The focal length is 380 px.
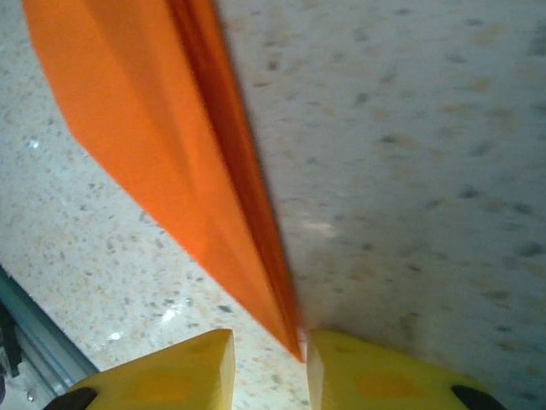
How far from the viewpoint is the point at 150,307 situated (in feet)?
0.48

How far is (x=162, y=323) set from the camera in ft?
0.47

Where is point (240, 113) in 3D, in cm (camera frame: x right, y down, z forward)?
(-0.8, -2.2, 8.9)

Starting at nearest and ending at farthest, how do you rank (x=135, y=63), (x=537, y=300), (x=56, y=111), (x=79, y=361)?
(x=537, y=300)
(x=135, y=63)
(x=56, y=111)
(x=79, y=361)

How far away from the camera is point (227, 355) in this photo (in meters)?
0.08

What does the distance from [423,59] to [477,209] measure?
1.04 inches

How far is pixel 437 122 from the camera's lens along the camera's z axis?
0.06 meters

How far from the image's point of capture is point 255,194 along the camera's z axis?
9.2 cm

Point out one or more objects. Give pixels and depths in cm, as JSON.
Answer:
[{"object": "creased paper", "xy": [149, 119], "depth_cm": 11.3}]

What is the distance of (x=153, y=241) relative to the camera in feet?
0.43

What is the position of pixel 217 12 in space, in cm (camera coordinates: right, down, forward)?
(-1.3, -4.5, 8.7)

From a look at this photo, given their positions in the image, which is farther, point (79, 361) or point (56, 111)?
point (79, 361)

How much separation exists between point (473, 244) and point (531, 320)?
0.01m

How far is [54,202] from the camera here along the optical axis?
0.601 ft

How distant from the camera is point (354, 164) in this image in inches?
2.96

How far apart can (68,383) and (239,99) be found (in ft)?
0.84

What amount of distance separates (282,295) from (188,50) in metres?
0.07

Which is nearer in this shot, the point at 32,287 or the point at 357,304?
the point at 357,304
